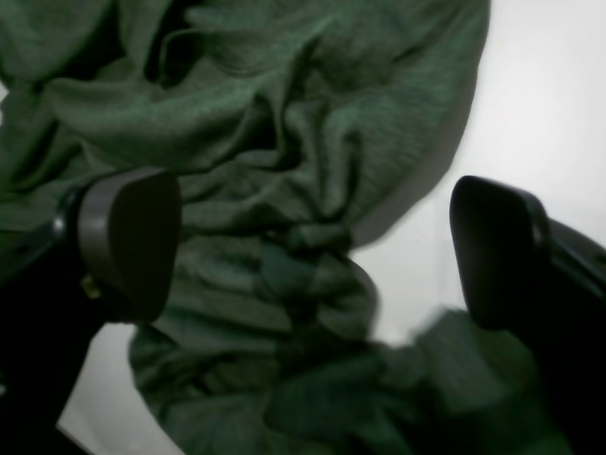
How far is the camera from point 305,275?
0.16 m

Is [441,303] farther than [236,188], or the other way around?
[236,188]

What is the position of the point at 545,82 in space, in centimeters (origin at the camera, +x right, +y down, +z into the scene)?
(7.9, -4.7, 11.2)

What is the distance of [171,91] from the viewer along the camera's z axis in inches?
8.33

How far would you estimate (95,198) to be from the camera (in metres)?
0.07

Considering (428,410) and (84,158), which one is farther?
(84,158)

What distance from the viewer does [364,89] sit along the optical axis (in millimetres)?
151

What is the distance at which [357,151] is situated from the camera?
0.485 ft

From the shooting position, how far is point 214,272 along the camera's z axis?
19.4 centimetres

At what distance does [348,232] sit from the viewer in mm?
155

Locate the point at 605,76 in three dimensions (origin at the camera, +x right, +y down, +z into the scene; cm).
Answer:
(9.1, -4.6, 10.4)

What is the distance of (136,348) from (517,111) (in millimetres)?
249

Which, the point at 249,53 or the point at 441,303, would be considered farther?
the point at 249,53

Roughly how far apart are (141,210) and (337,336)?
112mm

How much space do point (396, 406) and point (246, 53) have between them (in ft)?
0.59

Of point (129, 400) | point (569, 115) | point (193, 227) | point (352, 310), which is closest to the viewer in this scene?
point (569, 115)

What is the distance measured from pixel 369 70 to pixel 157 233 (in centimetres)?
11.3

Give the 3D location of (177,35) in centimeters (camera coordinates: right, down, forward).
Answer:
(-6.9, -10.6, 19.7)

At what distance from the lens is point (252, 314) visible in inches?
7.17

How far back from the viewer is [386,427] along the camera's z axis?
0.14 m

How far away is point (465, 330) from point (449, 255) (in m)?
0.03

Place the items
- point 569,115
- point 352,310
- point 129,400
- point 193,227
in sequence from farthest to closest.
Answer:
point 129,400, point 193,227, point 352,310, point 569,115

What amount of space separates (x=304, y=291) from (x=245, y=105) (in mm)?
95
